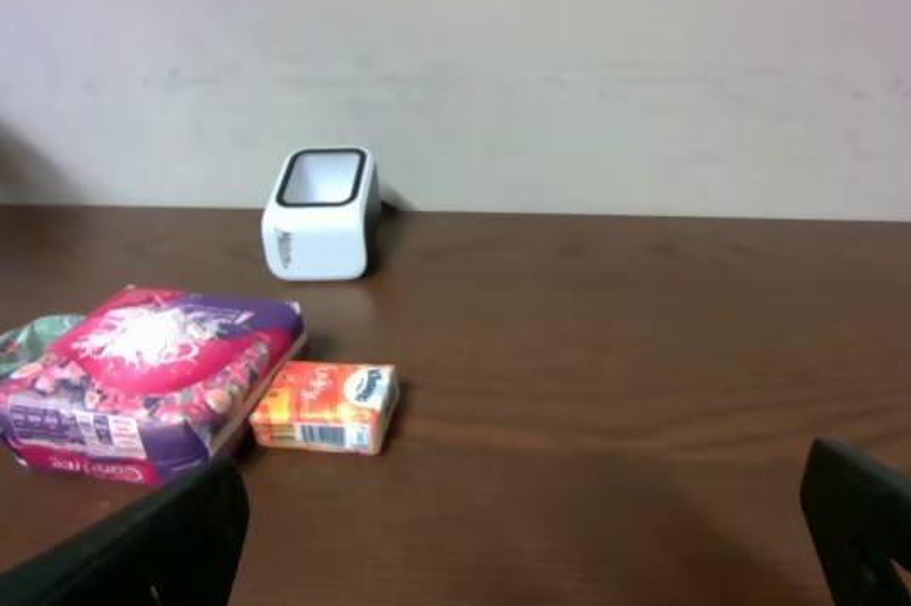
> How far away from the viewer does the green packet sit (cm)? Roughly is fine.
I'd estimate 35 cm.
> How far apart sideways are the gripper tips and the green packet, and in what direction (cm)? Roughly is fine.
About 31 cm left, I think.
> Would a 8 cm advance of the TCP along its approach vector fall short of the bar wrapper at x=326, y=404? (yes/no)
Yes.
> What lateral offset separates the bar wrapper at x=326, y=404 from the gripper's fingertips (cm)? Roughly is fine.
I'd say 10 cm left.
